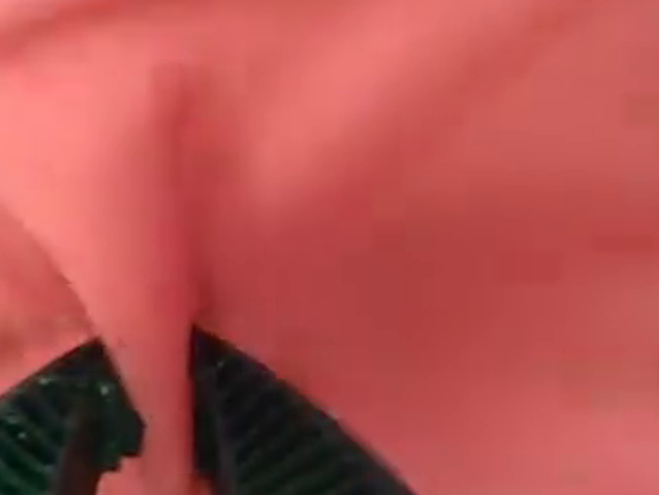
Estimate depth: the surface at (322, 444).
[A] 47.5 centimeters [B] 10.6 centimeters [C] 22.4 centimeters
[B]
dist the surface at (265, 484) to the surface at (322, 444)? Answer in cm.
1.0 centimeters.
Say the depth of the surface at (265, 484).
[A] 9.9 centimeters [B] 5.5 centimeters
[A]
